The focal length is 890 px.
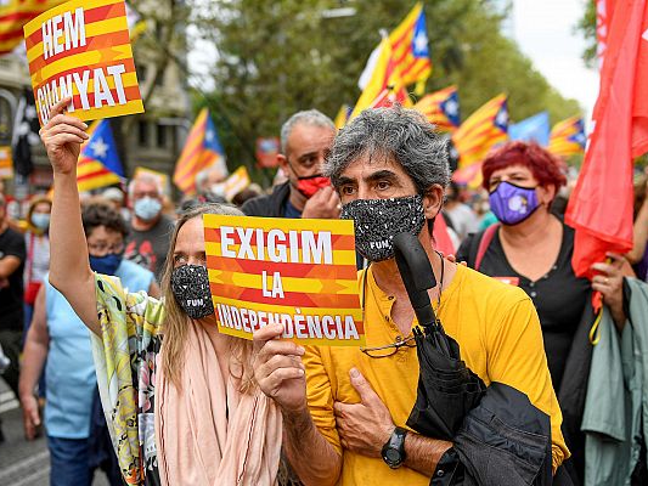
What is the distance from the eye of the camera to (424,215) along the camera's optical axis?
2.41 m

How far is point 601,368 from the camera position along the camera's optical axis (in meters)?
3.79

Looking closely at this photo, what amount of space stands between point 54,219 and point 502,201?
6.85 feet

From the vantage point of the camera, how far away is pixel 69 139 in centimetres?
261

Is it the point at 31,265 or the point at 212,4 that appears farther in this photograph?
the point at 212,4

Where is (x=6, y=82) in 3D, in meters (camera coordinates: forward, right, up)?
(30.08, -10.67, 5.42)

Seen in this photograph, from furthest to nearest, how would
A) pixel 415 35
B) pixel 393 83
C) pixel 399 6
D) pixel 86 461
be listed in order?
pixel 399 6
pixel 415 35
pixel 393 83
pixel 86 461

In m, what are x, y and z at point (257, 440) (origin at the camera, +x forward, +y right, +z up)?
(2.54, -0.19, -0.56)

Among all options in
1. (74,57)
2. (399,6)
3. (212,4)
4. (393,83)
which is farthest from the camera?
(399,6)

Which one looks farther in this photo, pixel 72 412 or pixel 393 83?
pixel 393 83

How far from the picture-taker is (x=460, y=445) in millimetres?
2234

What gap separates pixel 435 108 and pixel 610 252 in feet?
14.7

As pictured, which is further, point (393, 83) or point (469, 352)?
point (393, 83)

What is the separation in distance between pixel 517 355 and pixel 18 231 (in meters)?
7.45

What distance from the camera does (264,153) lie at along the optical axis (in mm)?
24586

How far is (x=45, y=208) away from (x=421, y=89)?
437 cm

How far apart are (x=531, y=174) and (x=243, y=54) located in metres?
20.1

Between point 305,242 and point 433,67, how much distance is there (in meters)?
33.0

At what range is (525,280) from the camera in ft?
12.8

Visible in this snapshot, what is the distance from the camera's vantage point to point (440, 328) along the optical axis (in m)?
2.15

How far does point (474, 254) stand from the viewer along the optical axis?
4179mm

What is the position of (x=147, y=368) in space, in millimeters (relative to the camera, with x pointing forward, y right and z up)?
(2983, -589, -420)

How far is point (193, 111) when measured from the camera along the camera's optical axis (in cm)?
4716
